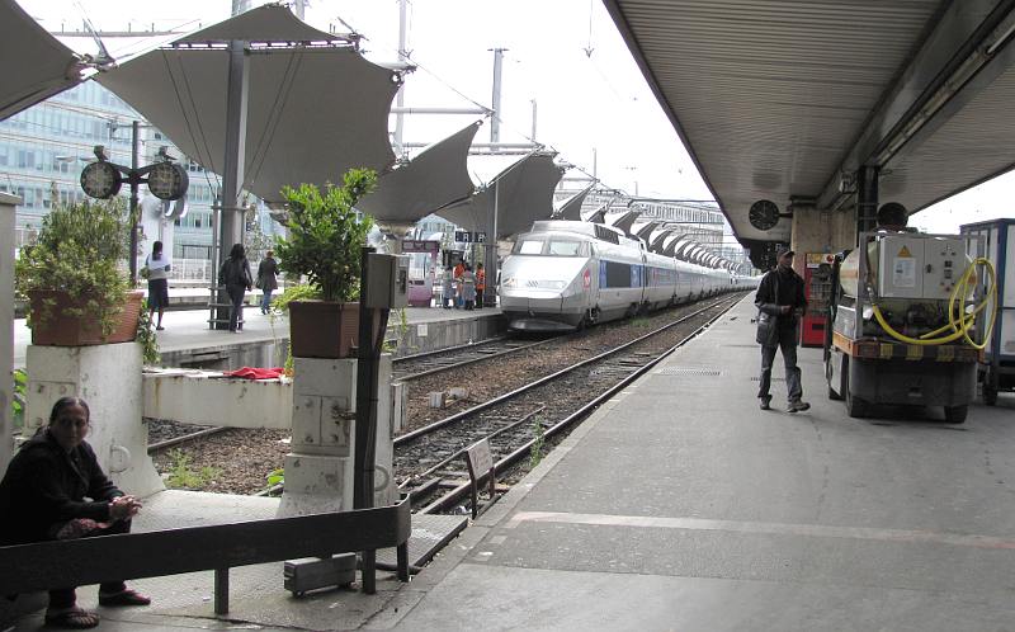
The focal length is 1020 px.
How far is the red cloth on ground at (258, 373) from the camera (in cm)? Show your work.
Opposite edges: (225, 372), (283, 374)
Actual size ~ 37.7 cm
Apparent size = sqrt((283 - 225)**2 + (374 - 372)**2) = 58 px
Distance = focal length * actual size / apparent size = 1020 * 37.7 / 58 = 663.0 cm
